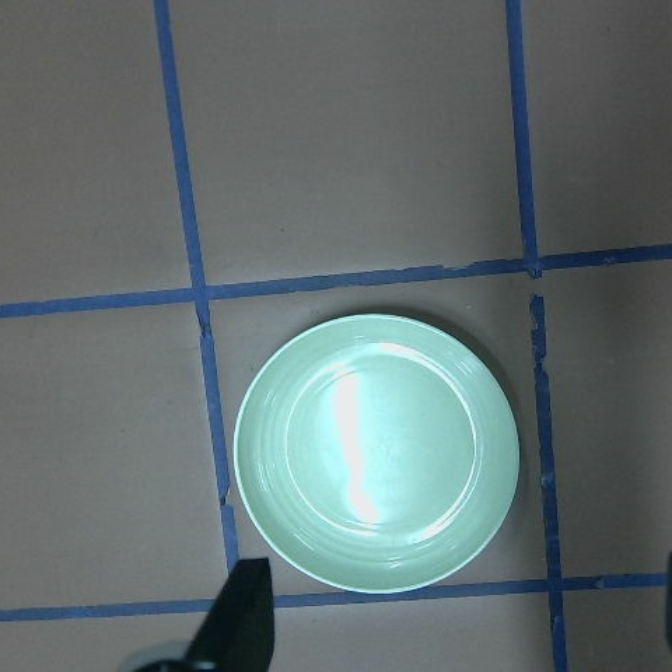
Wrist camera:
Question: teleop here, will the green plate fit between the pads at 0.5 m open? Answer yes or no.
Answer: Yes

